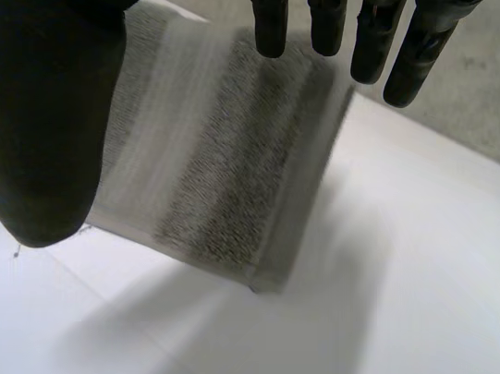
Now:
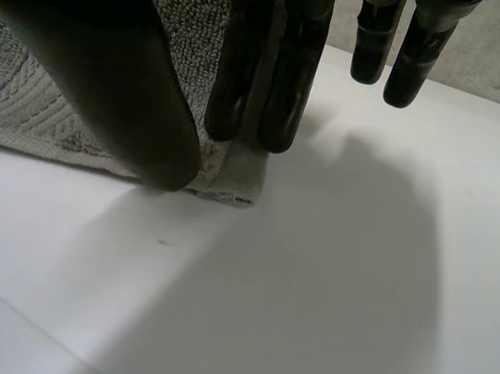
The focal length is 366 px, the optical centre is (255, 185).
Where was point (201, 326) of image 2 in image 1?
[231, 345]
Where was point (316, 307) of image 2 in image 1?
[315, 336]
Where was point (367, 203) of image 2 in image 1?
[361, 251]
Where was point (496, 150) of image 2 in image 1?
[475, 206]
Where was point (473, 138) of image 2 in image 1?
[457, 193]
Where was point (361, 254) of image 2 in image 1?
[353, 295]
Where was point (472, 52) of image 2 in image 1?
[467, 109]
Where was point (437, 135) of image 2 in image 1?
[426, 189]
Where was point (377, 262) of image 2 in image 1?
[364, 303]
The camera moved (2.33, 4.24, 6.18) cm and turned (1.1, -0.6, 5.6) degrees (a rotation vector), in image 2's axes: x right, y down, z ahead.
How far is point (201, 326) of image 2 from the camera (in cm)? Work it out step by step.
In image 1: (231, 345)
Lens distortion: small
With the camera's turn undone = (231, 345) rotated by (-1.1, 0.6, -5.6) degrees = (251, 355)
Disparity in x = 251 - 201 = 50 px
Pixels from centre = 251 - 255 = -4 px
Depth = (focal length * move right - pixels from centre * move ahead) / disparity = (366 * 2.33 - (-4) * 6.18) / 50 = (852.78 - (-24.72)) / 50 = 877.5 / 50 = 17.6 cm
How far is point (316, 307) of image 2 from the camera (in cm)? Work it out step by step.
In image 1: (315, 336)
Lens distortion: small
With the camera's turn undone = (315, 336) rotated by (-1.1, 0.6, -5.6) degrees = (334, 338)
Disparity in y = 338 - 307 = 31 px
Pixels from centre = 338 - 185 = 153 px
Depth = (focal length * move down - pixels from centre * move ahead) / disparity = (366 * 4.24 - 153 * 6.18) / 31 = (1551.84 - 945.54) / 31 = 606.3 / 31 = 19.6 cm
